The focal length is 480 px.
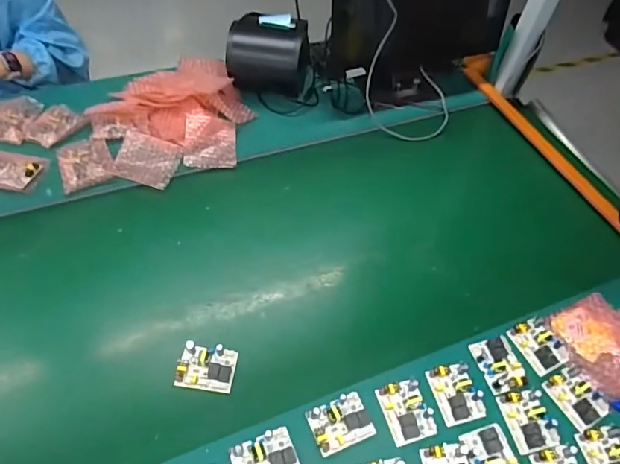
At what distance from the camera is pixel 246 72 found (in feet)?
3.361

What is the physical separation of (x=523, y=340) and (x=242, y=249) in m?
0.554

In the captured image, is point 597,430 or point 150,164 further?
point 150,164

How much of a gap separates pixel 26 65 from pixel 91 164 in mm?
460

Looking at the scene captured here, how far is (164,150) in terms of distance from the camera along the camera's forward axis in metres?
0.935

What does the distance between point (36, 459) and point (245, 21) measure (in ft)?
2.850

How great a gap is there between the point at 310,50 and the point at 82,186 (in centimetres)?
62.5

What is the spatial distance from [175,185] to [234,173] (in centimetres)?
12.3

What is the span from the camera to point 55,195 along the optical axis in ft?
2.890

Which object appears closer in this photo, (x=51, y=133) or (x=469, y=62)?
(x=51, y=133)

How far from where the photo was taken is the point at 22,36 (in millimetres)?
1127

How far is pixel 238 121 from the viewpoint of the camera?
101.0 centimetres

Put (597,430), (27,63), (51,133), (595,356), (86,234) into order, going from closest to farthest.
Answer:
1. (597,430)
2. (595,356)
3. (86,234)
4. (51,133)
5. (27,63)

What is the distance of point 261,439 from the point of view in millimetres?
626

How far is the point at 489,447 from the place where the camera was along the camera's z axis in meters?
0.648

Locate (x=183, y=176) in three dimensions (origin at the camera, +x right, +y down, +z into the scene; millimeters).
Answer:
(-245, -107, 928)

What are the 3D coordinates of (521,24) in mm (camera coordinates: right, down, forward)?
(459, -450, 1047)

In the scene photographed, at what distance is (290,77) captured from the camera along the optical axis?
1.008m

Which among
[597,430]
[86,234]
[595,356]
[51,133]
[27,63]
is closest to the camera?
[597,430]

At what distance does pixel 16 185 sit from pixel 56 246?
0.477 feet

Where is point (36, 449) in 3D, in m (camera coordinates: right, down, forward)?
(-0.386, 0.306, 0.667)

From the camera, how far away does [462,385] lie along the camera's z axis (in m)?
0.696
